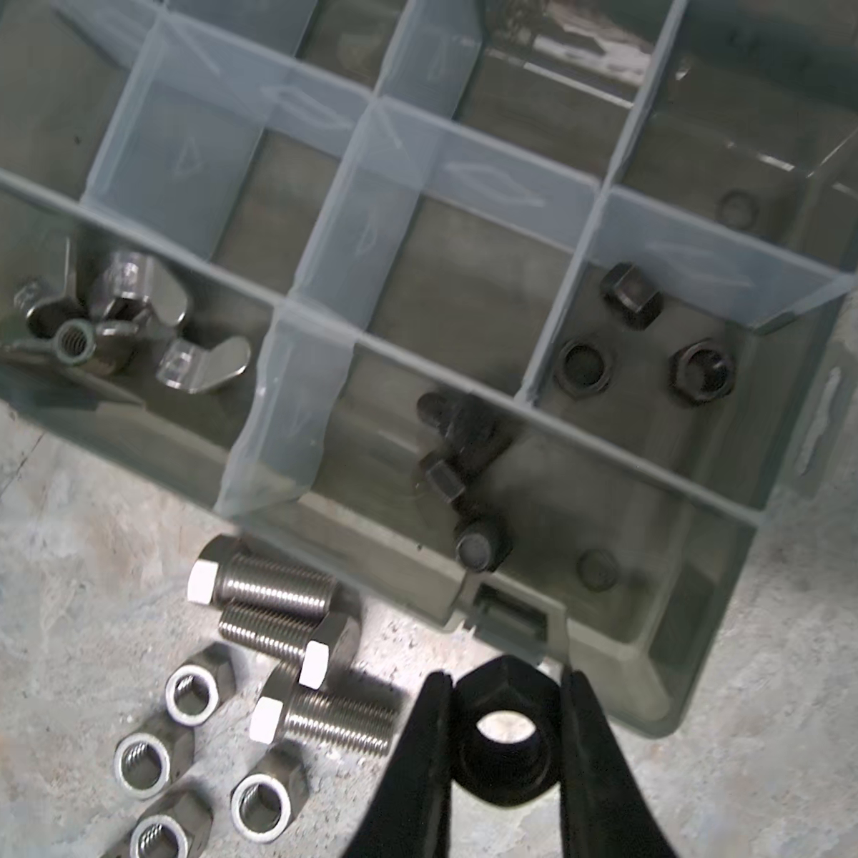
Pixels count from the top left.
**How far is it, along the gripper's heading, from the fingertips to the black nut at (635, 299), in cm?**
10.5 cm

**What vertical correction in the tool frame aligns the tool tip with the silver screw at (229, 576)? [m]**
Down: 0.041 m

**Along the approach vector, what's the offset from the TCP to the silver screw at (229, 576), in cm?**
7.5 cm

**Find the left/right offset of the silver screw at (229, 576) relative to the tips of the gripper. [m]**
Left: 0.098 m

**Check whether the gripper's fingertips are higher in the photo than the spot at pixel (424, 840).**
Yes

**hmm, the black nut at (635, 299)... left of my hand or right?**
Right

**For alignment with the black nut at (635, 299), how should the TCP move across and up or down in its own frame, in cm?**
Right: 4.8 cm, then up: 4.8 cm

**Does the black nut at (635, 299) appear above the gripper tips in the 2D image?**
Yes

